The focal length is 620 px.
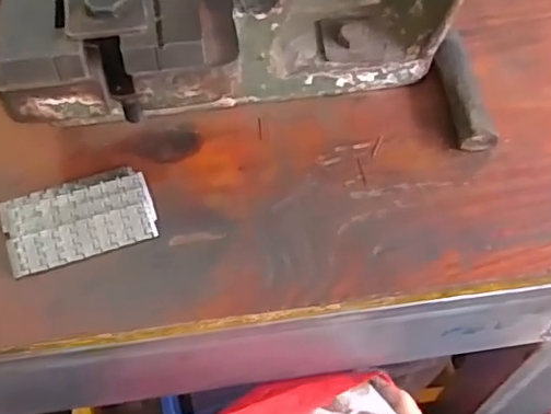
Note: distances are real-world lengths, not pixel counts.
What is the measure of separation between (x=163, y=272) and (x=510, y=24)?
1.062ft

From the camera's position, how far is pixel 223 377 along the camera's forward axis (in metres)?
0.415

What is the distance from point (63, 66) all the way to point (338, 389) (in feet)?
0.895

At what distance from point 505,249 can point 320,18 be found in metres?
0.204

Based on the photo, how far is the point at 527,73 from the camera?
438 mm

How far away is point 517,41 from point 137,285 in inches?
12.82

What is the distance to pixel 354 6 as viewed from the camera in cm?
44.0

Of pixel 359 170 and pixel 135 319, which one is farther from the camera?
pixel 359 170

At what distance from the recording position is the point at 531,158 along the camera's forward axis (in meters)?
0.400

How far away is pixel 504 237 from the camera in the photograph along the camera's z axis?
36.5 cm

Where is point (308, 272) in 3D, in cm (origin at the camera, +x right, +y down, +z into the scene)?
(1.9, 3.7, 34.9)

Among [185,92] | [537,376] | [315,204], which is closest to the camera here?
[185,92]

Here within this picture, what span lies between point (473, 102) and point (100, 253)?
0.253 meters

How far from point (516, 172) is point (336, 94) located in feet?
0.422

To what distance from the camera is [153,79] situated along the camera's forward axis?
32.8cm

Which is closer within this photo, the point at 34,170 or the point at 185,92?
the point at 185,92

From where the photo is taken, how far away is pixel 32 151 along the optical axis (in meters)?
0.403

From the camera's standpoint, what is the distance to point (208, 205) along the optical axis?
374mm

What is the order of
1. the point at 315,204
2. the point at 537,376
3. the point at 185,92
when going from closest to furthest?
1. the point at 185,92
2. the point at 315,204
3. the point at 537,376

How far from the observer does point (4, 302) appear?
340mm

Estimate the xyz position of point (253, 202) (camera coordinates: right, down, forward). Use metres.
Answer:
(-0.014, -0.003, 0.375)

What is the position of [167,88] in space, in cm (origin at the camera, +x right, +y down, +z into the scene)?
(-5.8, -6.3, 33.2)

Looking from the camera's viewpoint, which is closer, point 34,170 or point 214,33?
point 214,33
